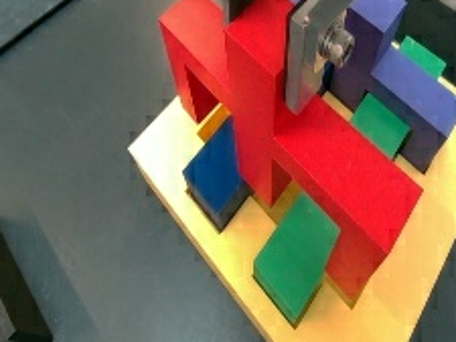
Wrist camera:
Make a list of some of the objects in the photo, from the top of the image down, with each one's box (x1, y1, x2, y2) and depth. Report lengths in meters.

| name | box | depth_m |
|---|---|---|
| green block | [399, 36, 446, 79] | 0.265 |
| green block | [351, 93, 409, 158] | 0.242 |
| blue block | [182, 117, 251, 231] | 0.224 |
| green block | [253, 194, 340, 324] | 0.201 |

